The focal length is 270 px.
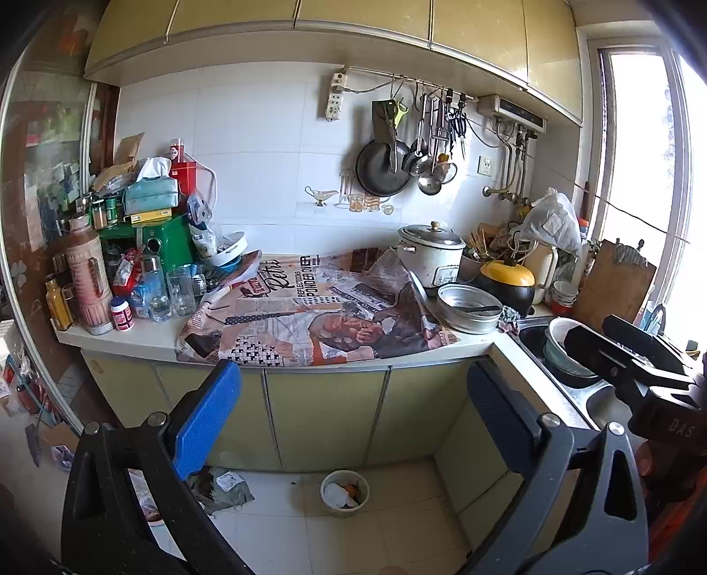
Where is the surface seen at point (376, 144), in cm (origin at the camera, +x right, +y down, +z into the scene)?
(8.0, -50.8, 88.5)

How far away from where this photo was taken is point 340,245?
1110 mm

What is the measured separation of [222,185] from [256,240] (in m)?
0.26

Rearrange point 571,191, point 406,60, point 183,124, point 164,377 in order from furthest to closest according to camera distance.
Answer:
point 571,191 → point 183,124 → point 406,60 → point 164,377

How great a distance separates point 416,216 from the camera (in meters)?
1.11

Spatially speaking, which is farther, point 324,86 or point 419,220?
point 419,220

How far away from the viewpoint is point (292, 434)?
783 mm

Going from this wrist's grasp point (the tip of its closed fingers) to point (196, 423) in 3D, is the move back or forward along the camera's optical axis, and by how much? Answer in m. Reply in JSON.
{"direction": "back", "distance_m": 0.058}

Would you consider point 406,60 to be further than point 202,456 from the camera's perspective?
Yes

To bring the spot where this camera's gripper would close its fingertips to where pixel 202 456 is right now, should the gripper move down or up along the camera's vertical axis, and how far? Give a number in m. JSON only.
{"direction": "down", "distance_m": 0.026}

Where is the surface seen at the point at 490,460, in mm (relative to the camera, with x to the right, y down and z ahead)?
(443, 566, 666)

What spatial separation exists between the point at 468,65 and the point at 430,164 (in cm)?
43.0

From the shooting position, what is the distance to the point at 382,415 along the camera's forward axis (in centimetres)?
80.2

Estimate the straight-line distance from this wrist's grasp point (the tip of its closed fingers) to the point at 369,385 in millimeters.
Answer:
644

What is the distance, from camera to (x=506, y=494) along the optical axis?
21.45 inches

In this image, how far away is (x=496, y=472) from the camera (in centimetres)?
62.3

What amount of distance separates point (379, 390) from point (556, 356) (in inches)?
22.17

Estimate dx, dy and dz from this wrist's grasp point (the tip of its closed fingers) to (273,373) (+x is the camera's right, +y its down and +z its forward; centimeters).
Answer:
(-20.5, 18.7, 51.5)

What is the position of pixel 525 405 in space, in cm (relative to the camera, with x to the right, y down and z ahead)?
(5.9, 4.2, 7.4)

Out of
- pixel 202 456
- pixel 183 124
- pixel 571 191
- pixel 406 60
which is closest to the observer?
pixel 202 456

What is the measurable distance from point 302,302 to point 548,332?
0.80 meters

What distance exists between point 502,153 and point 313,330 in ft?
3.75

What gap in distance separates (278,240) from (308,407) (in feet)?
2.12

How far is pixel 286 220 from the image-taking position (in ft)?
3.35

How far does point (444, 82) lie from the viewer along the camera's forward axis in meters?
0.80

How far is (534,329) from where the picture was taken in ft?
2.73
